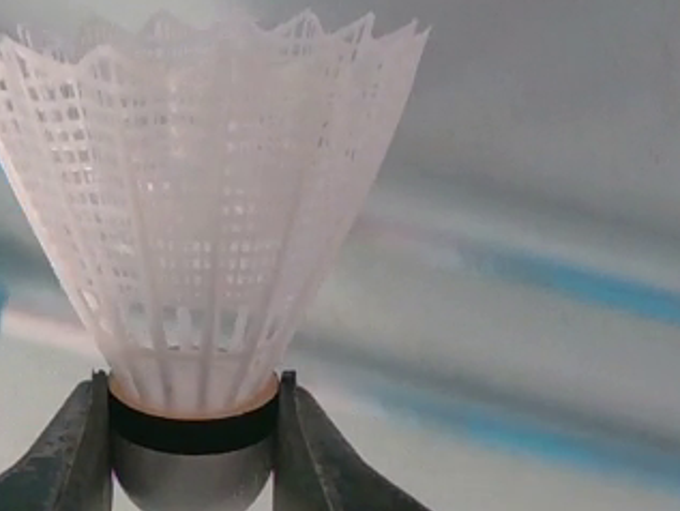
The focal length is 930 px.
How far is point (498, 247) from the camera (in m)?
0.20
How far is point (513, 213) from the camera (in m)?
0.20
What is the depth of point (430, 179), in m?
0.20
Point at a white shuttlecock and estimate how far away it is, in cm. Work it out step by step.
Position in the image: (187, 140)
Edges: (188, 25), (199, 418)
Apparent size = √((199 - 188)² + (418 - 25)²) = 393 px
Actual size ≈ 5.4 cm
Distance from the camera = focal length × actual size / apparent size = 930 × 5.4 / 393 = 12.8 cm
